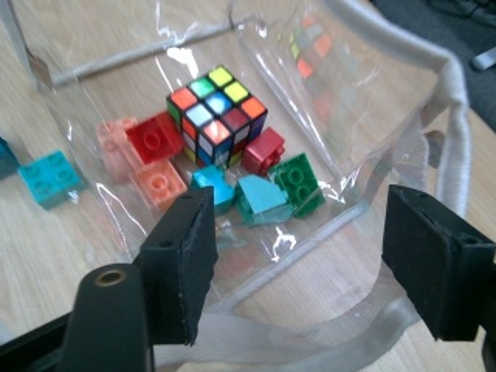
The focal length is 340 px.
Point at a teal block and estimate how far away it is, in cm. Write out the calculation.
Location: (264, 206)
Opposite edges: (236, 199), (285, 199)
Size in the image = 285 - 236 = 49 px
Real size ≈ 3.9 cm
Distance from the camera = focal length · real size / size in the image = 340 · 3.9 / 49 = 27.1 cm
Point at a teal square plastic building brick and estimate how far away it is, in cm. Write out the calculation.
Location: (51, 180)
Opposite edges: (39, 158), (64, 201)
Size in the image = √((64 - 39)² + (201 - 158)²) = 50 px
Real size ≈ 3.6 cm
Distance from the camera = focal length · real size / size in the image = 340 · 3.6 / 50 = 24.5 cm
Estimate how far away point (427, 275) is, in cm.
7.8
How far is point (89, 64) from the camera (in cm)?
30.4
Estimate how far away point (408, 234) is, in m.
0.087
